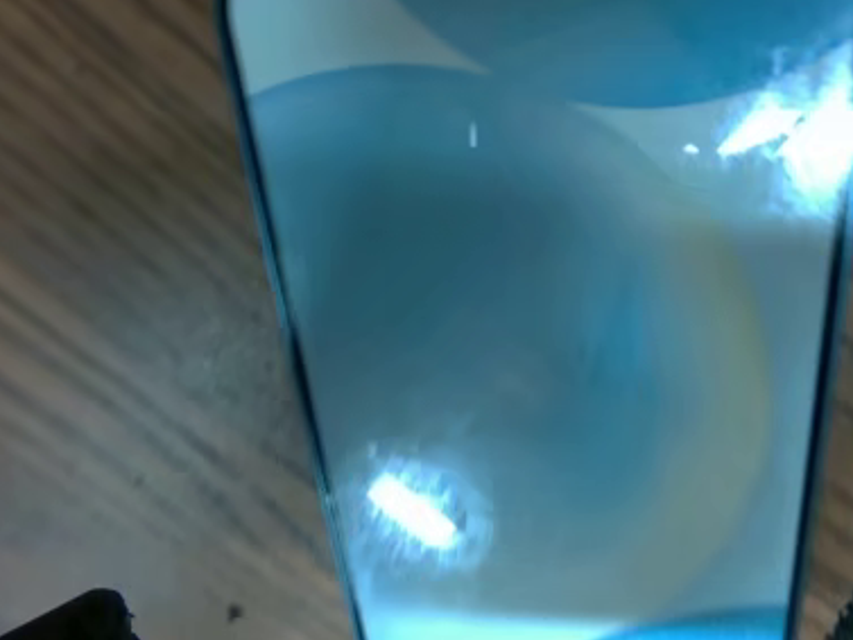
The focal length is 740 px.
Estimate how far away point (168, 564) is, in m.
0.139
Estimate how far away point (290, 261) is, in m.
0.103
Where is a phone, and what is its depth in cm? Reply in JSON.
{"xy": [555, 139], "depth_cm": 9.2}
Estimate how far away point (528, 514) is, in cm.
11.8
